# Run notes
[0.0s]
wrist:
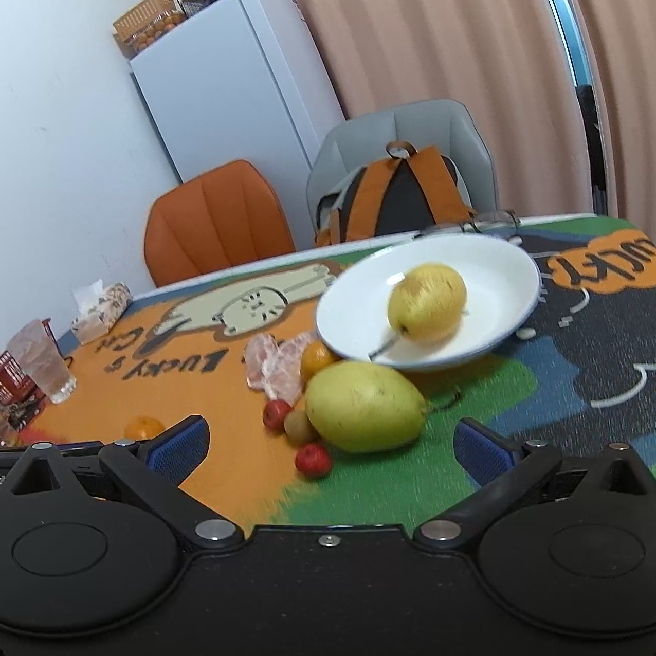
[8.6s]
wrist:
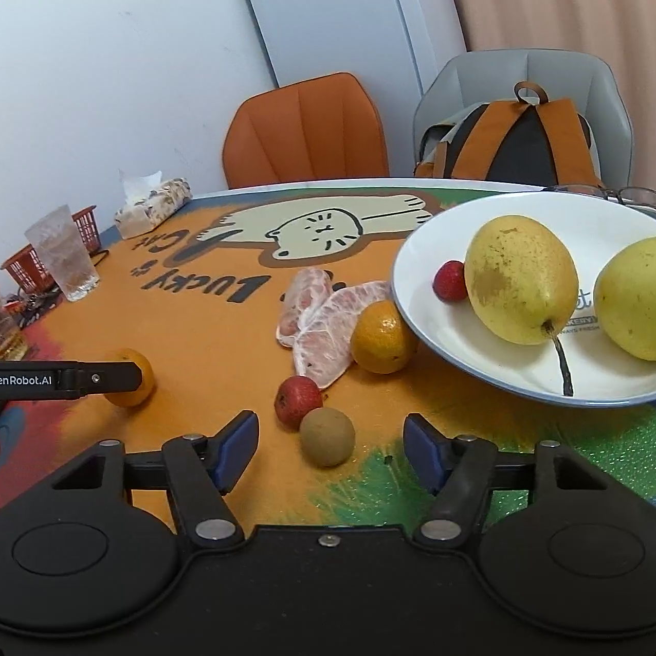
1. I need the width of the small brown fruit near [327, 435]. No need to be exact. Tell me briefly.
The physical width of the small brown fruit near [327, 435] comes out to 26 millimeters.
